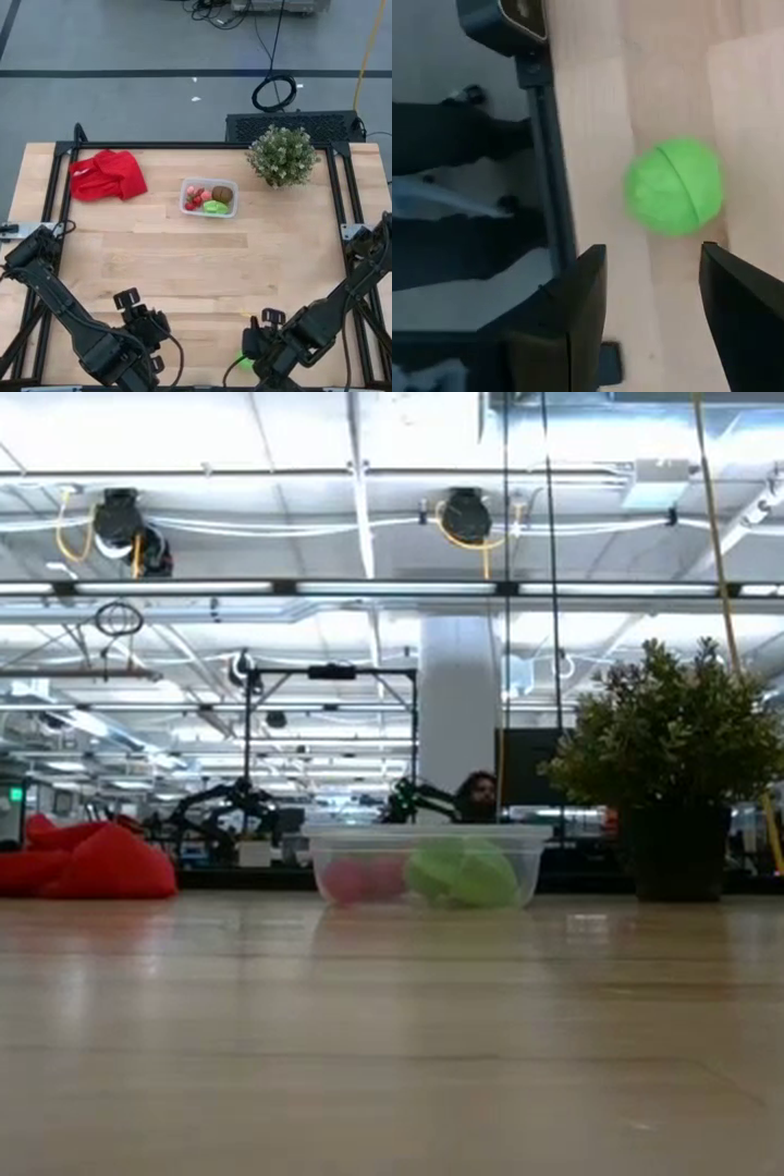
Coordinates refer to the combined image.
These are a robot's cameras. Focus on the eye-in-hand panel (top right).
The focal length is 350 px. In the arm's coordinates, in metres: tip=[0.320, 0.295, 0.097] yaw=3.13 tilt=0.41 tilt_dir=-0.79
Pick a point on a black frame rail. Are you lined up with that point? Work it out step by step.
Black frame rail: pixel (540, 163)
Where the gripper would land: (678, 227)
Offset right in the image ≈ -0.093 m
Offset up in the image ≈ 0.031 m
Image right, in the arm's axes = (cos(yaw), sin(yaw)) = (cos(3.13), sin(3.13)) = (-1.000, 0.012)
Image up, in the arm's axes = (-sin(yaw), cos(yaw)) = (-0.012, -1.000)
Move = offset right × image right + offset up × image up = -0.093 × (-1.000, 0.012) + 0.031 × (-0.012, -1.000) = (0.093, -0.032) m
Goal = tip + move = (0.320, 0.295) + (0.093, -0.032) = (0.413, 0.263) m
Length of the move = √(0.093² + (-0.032)²) = 0.098 m
Lined up (within 0.02 m)? 0.098 ≥ 0.02, so no
